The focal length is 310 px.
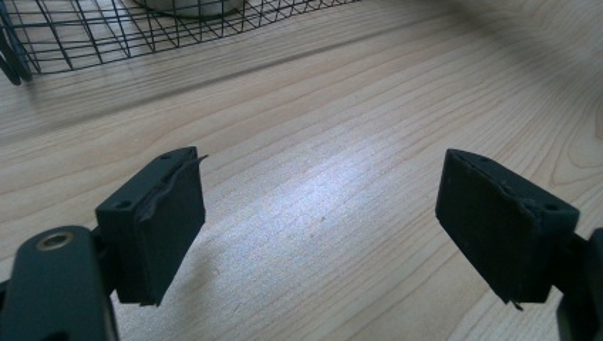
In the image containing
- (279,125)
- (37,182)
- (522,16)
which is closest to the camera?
(37,182)

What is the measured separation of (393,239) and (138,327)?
0.105m

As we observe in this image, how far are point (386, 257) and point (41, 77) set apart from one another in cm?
18.7

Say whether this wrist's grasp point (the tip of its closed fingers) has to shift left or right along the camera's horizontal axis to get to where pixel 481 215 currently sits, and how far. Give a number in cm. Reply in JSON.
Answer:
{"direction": "right", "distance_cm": 4.3}

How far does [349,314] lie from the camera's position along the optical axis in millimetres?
118

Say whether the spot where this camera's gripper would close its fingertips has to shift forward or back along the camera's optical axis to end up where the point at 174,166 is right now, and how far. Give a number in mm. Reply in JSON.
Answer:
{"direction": "back", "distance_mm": 22}

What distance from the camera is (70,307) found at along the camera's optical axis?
0.050 m

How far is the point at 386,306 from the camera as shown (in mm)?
122

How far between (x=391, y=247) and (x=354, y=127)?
0.228 feet

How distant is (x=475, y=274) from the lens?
13.5 centimetres

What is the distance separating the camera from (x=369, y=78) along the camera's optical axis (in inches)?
7.79

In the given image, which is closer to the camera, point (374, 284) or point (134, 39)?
point (374, 284)

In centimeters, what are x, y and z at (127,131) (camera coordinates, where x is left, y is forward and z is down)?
(8.2, 14.5, -1.9)

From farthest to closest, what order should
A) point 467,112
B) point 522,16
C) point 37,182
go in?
point 522,16 → point 467,112 → point 37,182

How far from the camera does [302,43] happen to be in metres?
0.206

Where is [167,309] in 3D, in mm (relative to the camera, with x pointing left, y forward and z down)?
(47, 108, 49)

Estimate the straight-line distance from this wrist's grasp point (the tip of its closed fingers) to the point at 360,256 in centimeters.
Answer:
5.2

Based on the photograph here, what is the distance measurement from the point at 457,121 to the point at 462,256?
89 mm

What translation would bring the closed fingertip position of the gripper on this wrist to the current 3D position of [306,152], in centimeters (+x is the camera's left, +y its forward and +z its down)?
(0.2, 4.9, -0.4)

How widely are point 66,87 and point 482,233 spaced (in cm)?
18.9

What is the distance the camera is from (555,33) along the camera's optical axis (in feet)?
0.941

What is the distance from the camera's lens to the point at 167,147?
0.144m

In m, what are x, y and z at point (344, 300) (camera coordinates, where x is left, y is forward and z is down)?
(-0.017, 0.120, 0.051)

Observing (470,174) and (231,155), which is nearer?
(470,174)

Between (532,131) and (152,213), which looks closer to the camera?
(152,213)

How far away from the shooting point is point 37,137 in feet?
0.443

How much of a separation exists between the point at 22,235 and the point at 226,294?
7.8 centimetres
